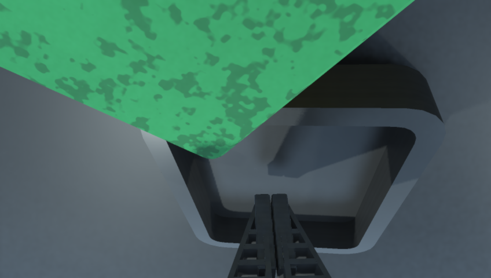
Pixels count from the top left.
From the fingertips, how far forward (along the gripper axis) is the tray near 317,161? Estimated 5 millimetres.
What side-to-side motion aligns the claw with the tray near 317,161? Best guess: 17 millimetres right.
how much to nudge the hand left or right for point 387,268 Around 87 millimetres right.
